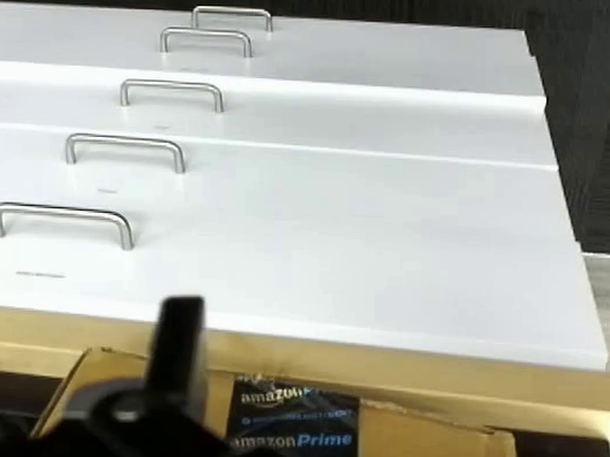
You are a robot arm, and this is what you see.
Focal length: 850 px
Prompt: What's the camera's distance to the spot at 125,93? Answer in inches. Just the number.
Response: 34.8

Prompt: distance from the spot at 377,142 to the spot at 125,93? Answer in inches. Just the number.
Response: 10.8

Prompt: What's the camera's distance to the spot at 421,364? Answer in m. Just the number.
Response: 0.519

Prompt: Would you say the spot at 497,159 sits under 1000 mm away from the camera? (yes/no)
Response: yes

